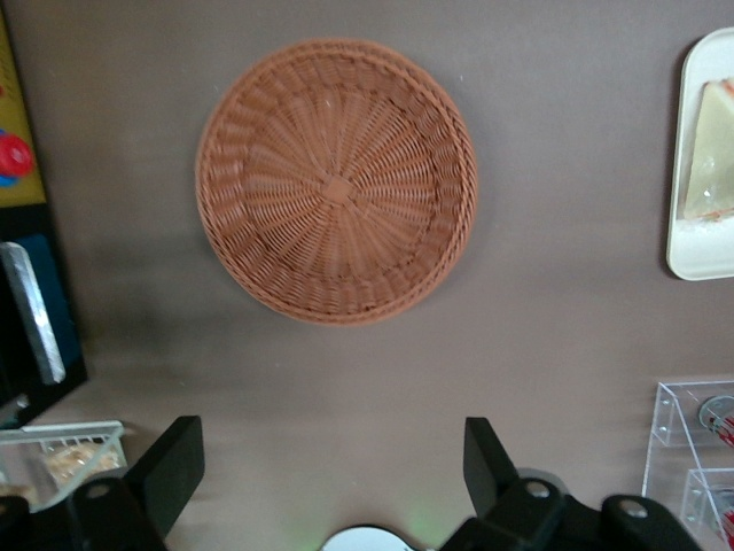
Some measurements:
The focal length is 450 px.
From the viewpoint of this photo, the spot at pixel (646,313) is 0.54 m away.
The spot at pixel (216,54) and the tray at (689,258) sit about 0.58 m from each other.
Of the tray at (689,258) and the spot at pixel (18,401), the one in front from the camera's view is the spot at pixel (18,401).
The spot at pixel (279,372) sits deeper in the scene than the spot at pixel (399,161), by 0.10 m.
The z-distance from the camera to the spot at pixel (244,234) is 0.51 m.
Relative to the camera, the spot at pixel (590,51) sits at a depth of 0.46 m.
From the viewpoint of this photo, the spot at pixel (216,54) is 0.47 m away.
